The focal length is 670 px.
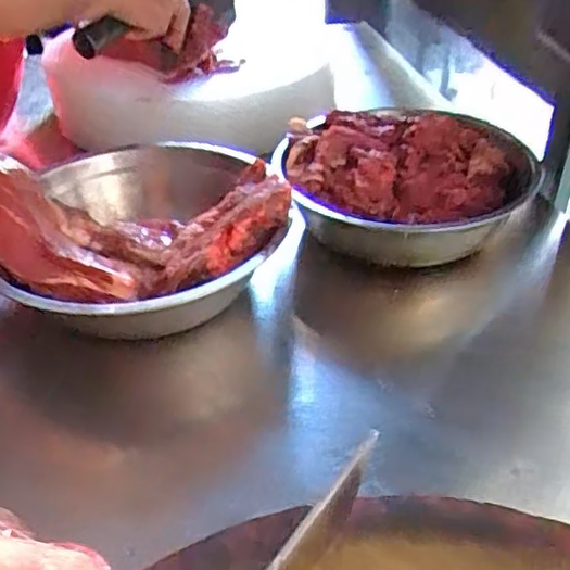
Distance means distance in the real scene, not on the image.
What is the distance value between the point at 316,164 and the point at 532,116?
96.2 centimetres

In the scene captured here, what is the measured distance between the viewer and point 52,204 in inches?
23.83

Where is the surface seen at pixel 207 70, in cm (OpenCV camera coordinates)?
(-9.4, -26.0, 83.9)

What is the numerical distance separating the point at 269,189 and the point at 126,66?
1.209 feet

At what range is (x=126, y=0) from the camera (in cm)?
72.8

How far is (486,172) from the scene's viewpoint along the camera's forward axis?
667 millimetres

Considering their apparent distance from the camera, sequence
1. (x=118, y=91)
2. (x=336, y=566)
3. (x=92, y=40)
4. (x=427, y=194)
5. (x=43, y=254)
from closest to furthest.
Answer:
(x=336, y=566)
(x=43, y=254)
(x=427, y=194)
(x=92, y=40)
(x=118, y=91)

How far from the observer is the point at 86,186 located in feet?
2.142

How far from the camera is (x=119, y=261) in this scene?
0.586 meters

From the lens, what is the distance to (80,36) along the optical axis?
0.711 metres

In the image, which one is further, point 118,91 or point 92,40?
point 118,91

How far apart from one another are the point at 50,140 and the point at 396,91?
1.770ft

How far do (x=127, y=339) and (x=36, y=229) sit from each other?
12.2 centimetres

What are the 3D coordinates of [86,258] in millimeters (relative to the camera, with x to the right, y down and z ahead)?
(-171, -22, 580)

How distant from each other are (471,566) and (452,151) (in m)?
0.431

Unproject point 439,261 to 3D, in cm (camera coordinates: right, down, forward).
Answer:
(13.9, -2.1, 60.7)

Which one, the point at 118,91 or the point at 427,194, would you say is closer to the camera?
the point at 427,194

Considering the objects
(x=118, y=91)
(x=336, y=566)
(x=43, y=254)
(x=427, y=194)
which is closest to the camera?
(x=336, y=566)

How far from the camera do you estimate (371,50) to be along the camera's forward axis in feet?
3.808

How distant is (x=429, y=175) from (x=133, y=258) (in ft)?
0.927

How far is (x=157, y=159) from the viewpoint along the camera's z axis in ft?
2.255

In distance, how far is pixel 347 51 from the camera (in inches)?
46.18
